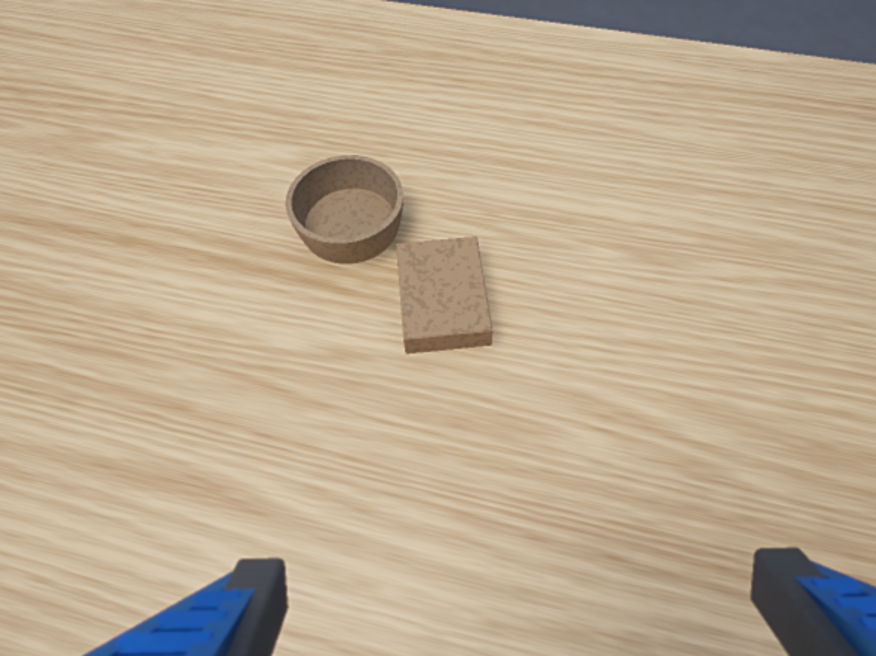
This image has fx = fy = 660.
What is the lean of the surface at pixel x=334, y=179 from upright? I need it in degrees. ~11 degrees.
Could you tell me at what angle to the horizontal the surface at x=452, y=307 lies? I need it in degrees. ~0 degrees.
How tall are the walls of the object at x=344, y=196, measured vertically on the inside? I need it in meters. ~0.02 m.
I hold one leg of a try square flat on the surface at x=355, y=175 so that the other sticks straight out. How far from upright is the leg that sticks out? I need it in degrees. ~80 degrees.
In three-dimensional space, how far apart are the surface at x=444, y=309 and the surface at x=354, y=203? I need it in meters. ~0.10 m.
